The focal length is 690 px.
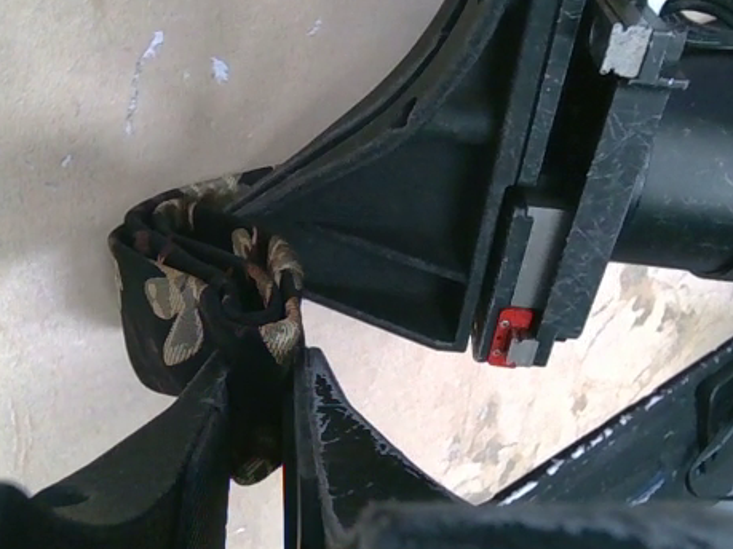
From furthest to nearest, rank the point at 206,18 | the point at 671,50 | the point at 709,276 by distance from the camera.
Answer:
1. the point at 206,18
2. the point at 709,276
3. the point at 671,50

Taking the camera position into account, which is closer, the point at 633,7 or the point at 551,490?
the point at 633,7

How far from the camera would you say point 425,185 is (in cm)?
16.8

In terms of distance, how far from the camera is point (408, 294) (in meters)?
0.189

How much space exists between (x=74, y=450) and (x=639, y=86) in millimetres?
186

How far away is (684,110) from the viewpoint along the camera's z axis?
5.91 inches

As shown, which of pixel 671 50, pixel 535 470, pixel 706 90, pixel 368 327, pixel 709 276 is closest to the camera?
pixel 671 50

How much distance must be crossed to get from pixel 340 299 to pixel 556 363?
0.652ft

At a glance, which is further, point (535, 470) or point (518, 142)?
point (535, 470)

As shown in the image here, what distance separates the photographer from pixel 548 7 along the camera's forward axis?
0.426 feet

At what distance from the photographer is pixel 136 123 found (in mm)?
192

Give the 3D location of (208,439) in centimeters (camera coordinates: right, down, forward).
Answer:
(-2.2, 2.3, 9.6)

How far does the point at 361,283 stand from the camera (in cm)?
19.0

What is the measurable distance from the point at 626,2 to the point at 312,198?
85 mm

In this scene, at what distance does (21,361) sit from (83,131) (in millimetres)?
69

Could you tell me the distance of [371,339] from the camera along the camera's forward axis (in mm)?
274

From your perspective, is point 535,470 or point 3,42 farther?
point 535,470

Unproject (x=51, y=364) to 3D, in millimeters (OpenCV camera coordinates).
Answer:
(-93, 27, 197)

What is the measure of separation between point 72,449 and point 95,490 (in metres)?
0.152

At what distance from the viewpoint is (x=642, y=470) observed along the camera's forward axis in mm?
438

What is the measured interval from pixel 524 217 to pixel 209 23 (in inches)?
4.37

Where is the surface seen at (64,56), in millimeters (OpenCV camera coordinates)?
(-81, -58, 175)

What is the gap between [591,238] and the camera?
152 mm
